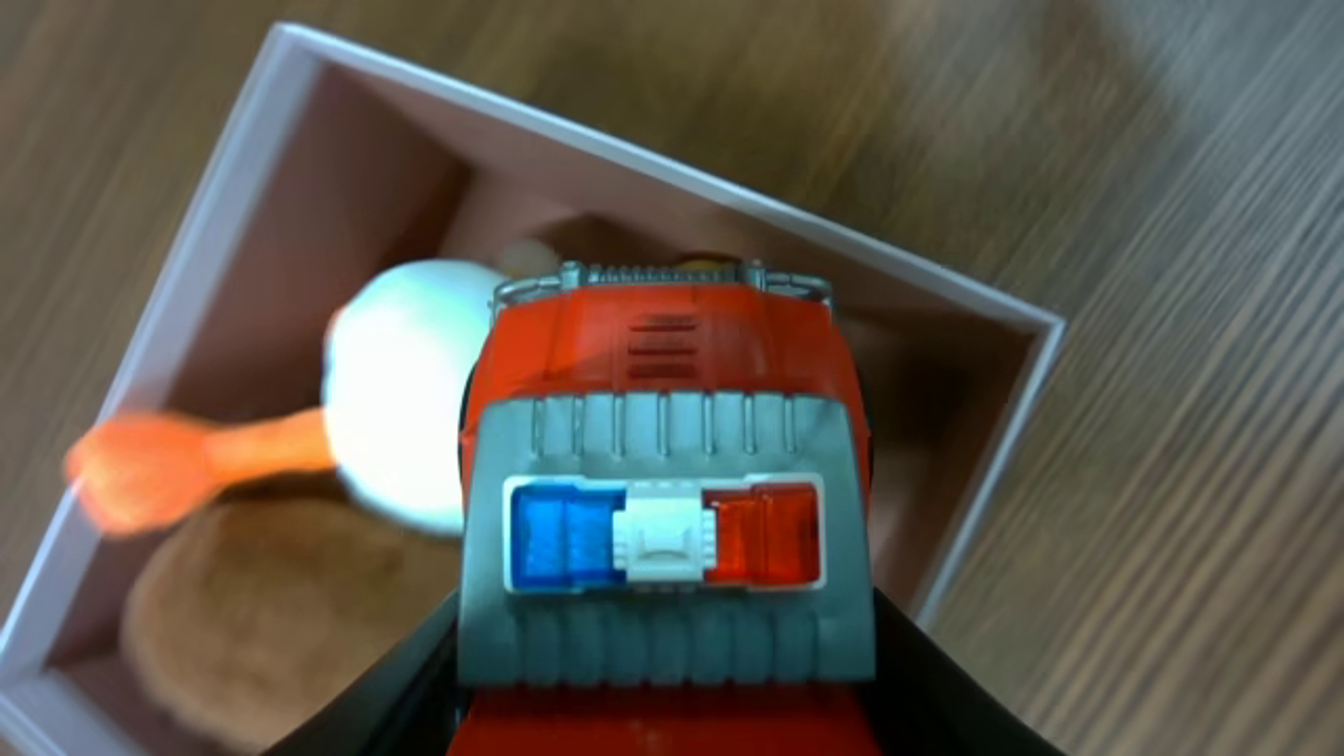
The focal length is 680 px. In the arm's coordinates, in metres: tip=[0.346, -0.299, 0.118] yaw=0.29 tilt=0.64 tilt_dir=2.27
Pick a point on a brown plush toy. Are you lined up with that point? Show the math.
Brown plush toy: pixel (282, 591)
Going straight down, the gripper lands at: (666, 619)
Error right in the image: about -0.104 m
Error up in the image: about -0.009 m (as if seen from straight overhead; perspective puts the point's pixel above the landing spot)
Image right, in the arm's axes = (cos(yaw), sin(yaw)) = (cos(0.29), sin(0.29)) = (0.958, 0.286)
Image up, in the arm's axes = (-sin(yaw), cos(yaw)) = (-0.286, 0.958)
Move = error right * image right + error up * image up = -0.104 * (0.958, 0.286) + (-0.009) * (-0.286, 0.958) = (-0.097, -0.038) m
New position = tip + move = (0.346, -0.299) + (-0.097, -0.038) = (0.249, -0.337) m
Length of the move = sqrt((-0.097)^2 + (-0.038)^2) = 0.104 m
Lined up (within 0.02 m)? 0.104 >= 0.02, so no
